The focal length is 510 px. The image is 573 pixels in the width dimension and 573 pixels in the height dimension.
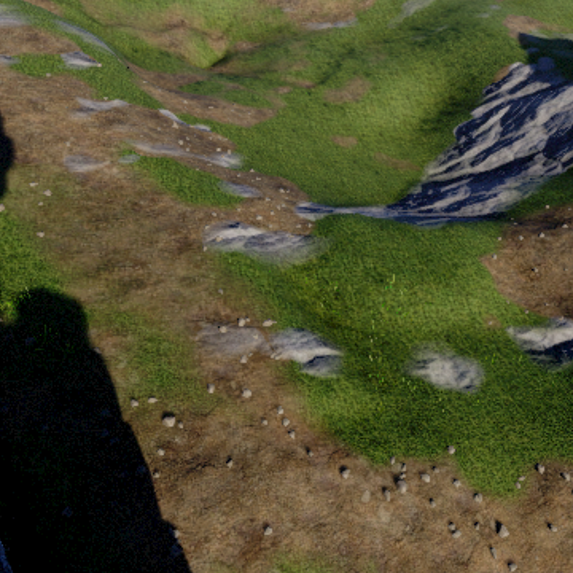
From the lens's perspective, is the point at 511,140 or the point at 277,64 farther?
the point at 277,64

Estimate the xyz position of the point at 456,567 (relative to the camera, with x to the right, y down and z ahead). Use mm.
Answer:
(4579, 7484, 13440)

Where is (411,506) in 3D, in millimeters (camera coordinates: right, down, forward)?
(3592, 6207, 14321)

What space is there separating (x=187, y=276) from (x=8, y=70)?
17.0 m

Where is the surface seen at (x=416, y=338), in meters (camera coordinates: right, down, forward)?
(5.15, 2.01, 19.55)

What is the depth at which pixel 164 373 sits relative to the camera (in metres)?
16.7

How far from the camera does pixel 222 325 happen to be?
60.2 feet

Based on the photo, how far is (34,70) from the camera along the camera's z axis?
28.5m

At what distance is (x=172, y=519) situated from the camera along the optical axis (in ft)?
43.8

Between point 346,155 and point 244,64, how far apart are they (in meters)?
15.2

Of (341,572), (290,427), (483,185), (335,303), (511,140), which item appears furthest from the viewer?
(511,140)

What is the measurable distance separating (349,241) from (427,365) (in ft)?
23.6

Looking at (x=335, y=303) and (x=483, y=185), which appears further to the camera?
(x=483, y=185)

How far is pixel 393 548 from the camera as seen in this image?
13558 mm

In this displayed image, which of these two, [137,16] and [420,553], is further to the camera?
[137,16]

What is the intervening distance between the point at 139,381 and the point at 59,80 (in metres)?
19.8

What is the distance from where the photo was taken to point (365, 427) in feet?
52.9

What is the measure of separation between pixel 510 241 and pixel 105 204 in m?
18.5

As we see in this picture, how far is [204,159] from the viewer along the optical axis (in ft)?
89.2

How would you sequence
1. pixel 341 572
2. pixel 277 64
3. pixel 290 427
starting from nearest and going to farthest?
pixel 341 572, pixel 290 427, pixel 277 64

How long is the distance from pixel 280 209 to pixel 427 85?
22.6 meters

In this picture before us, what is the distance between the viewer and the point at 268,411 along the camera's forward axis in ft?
52.3

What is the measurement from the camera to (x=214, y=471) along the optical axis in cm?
1430
